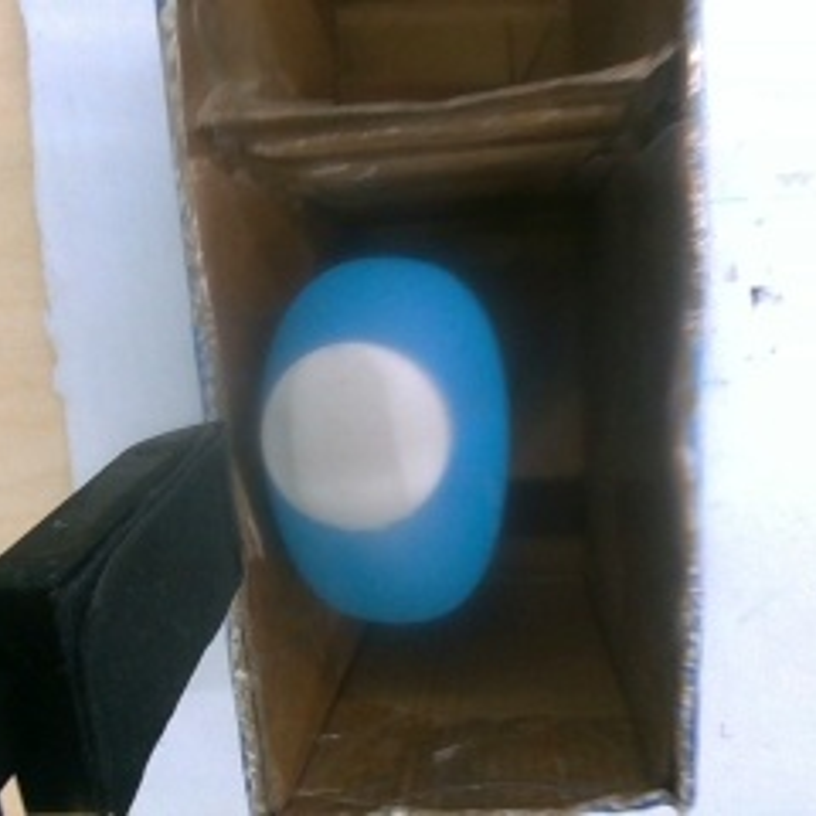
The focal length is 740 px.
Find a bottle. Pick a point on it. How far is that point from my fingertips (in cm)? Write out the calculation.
Where the fingertips would meet: at (526, 457), depth: about 11.4 cm
Bottle: at (382, 447), depth: about 12.4 cm
Ahead = object depth - fingertip depth = 12.4 - 11.4 = 1.0 cm
Right of the fingertips: about -2.3 cm
Down from the fingertips: about -0.1 cm
Straight-line distance = sqrt(ahead^2 + right^2 + down^2) = sqrt(1.0^2 + (-2.3)^2 + (-0.1)^2) = 2.5 cm
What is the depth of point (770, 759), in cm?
33.5
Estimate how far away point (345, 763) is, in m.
0.192
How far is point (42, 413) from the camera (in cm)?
33.8
